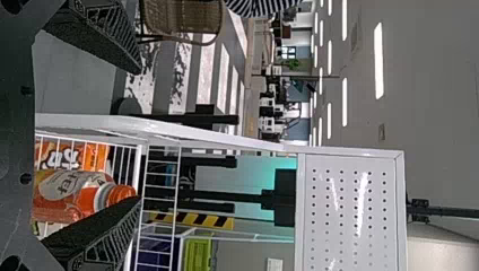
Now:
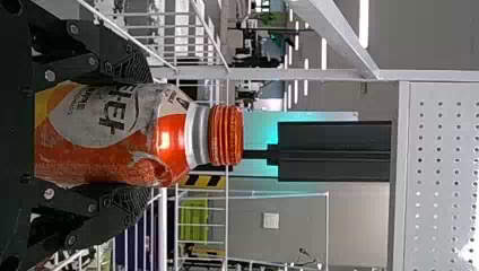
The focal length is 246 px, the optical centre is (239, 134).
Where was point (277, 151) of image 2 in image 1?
[270, 197]
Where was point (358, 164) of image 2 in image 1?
hidden
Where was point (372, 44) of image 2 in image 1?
[387, 94]
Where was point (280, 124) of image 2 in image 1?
[278, 171]
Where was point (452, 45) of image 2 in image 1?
[461, 98]
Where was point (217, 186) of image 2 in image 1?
[223, 227]
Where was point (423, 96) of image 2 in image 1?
[315, 165]
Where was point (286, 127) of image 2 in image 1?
[281, 173]
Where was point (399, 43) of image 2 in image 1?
[412, 93]
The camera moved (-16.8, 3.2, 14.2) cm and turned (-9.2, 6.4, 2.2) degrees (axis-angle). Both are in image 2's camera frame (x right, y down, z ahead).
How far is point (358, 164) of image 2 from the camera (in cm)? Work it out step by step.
Match in image 1: hidden, so can't triangulate
Estimated depth ~ 129.7 cm
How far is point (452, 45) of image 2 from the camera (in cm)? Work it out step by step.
Match in image 1: (461, 98)
Lens distortion: small
Corrected for the turn = (461, 98) rotated by (9.2, -6.4, -2.2) degrees = (420, 54)
Parallax in x = 420 - 452 = -32 px
Pixels from centre = 420 - 239 = 181 px
Depth = (focal length * move right - pixels from centre * move ahead) / parallax = (246 * (-16.8) - 181 * 14.2) / (-32) = (-4132.8 - 2570.2) / (-32) = -6703 / (-32) = 209.5 cm
